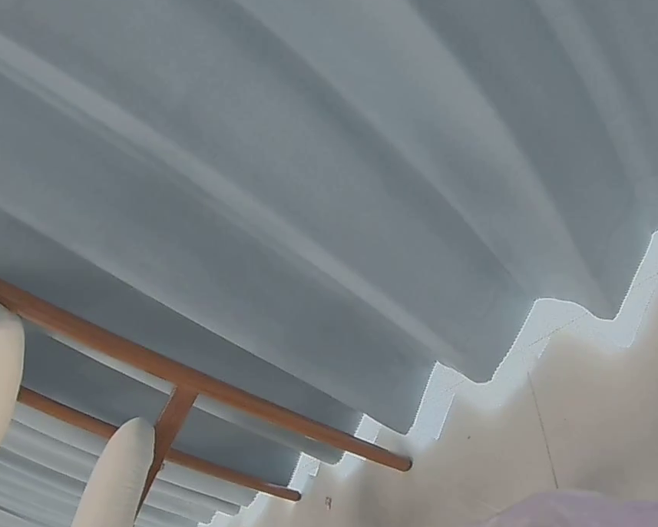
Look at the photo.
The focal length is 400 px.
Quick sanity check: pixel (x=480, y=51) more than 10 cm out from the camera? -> Yes
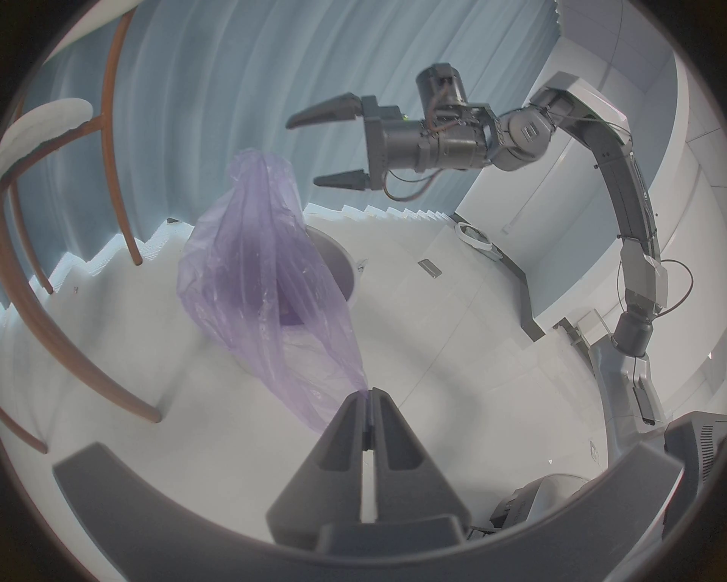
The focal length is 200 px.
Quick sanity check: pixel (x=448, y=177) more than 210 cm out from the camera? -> No
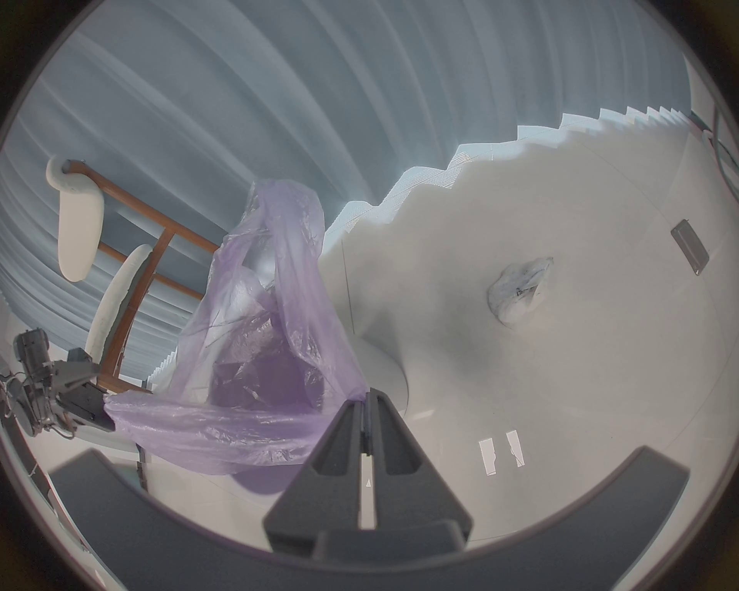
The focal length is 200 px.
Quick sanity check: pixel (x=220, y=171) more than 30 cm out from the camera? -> Yes
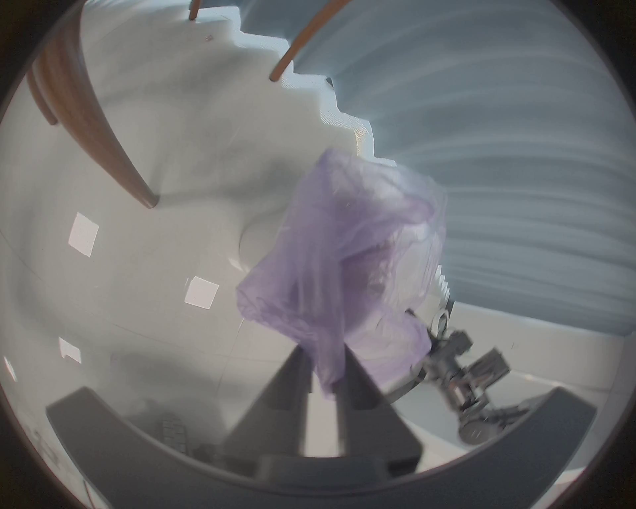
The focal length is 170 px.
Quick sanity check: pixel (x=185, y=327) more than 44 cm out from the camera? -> No
